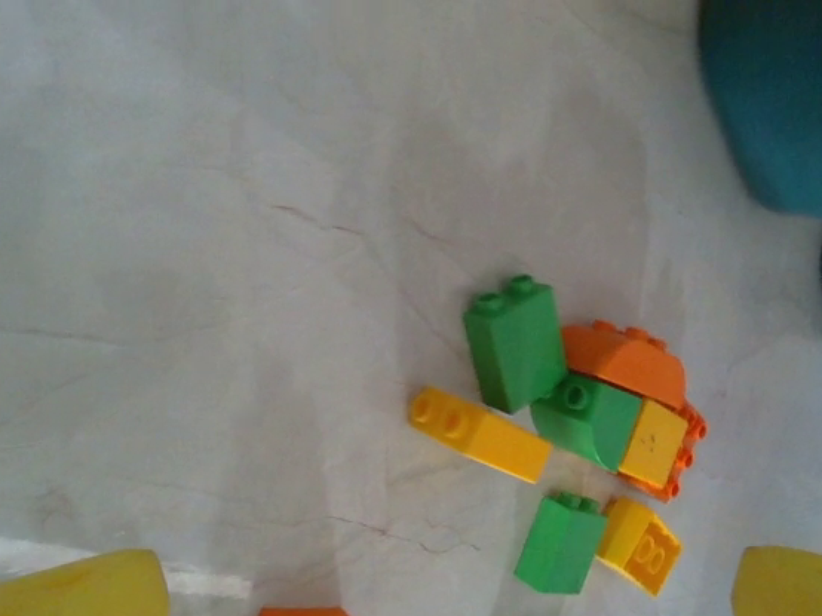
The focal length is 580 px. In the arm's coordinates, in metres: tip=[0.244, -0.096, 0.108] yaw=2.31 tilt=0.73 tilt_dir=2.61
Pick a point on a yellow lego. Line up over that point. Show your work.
Yellow lego: pixel (460, 423)
Spot straight below the gripper: (230, 422)
Offset right in the image ≈ 0.059 m
Offset up in the image ≈ -0.006 m
Image right, in the arm's axes = (cos(yaw), sin(yaw)) = (cos(2.31), sin(2.31)) = (-0.674, 0.739)
Image up, in the arm's axes = (-sin(yaw), cos(yaw)) = (-0.739, -0.674)
Move = offset right × image right + offset up × image up = 0.059 × (-0.674, 0.739) + (-0.006) × (-0.739, -0.674) = (-0.035, 0.048) m
Target = tip + move = (0.244, -0.096) + (-0.035, 0.048) = (0.209, -0.048) m
Distance to move = √((-0.035)² + 0.048²) = 0.059 m
Lined up already (within 0.02 m)? 0.059 ≥ 0.02, so no
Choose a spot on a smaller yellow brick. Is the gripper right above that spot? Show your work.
Smaller yellow brick: pixel (655, 441)
Spot straight below the gripper: (230, 422)
Offset right in the image ≈ 0.162 m
Offset up in the image ≈ -0.039 m
Image right, in the arm's axes = (cos(yaw), sin(yaw)) = (cos(2.31), sin(2.31)) = (-0.674, 0.739)
Image up, in the arm's axes = (-sin(yaw), cos(yaw)) = (-0.739, -0.674)
Move = offset right × image right + offset up × image up = 0.162 × (-0.674, 0.739) + (-0.039) × (-0.739, -0.674) = (-0.080, 0.146) m
Target = tip + move = (0.244, -0.096) + (-0.080, 0.146) = (0.164, 0.050) m
Distance to move = √((-0.080)² + 0.146²) = 0.166 m
Lined up (within 0.02 m)? 0.166 ≥ 0.02, so no
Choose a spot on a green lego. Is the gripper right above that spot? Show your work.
Green lego: pixel (514, 333)
Spot straight below the gripper: (230, 422)
Offset right in the image ≈ 0.093 m
Offset up in the image ≈ 0.015 m
Image right, in the arm's axes = (cos(yaw), sin(yaw)) = (cos(2.31), sin(2.31)) = (-0.674, 0.739)
Image up, in the arm's axes = (-sin(yaw), cos(yaw)) = (-0.739, -0.674)
Move = offset right × image right + offset up × image up = 0.093 × (-0.674, 0.739) + 0.015 × (-0.739, -0.674) = (-0.074, 0.059) m
Target = tip + move = (0.244, -0.096) + (-0.074, 0.059) = (0.170, -0.037) m
Distance to move = √((-0.074)² + 0.059²) = 0.095 m
Lined up (within 0.02 m)? 0.095 ≥ 0.02, so no
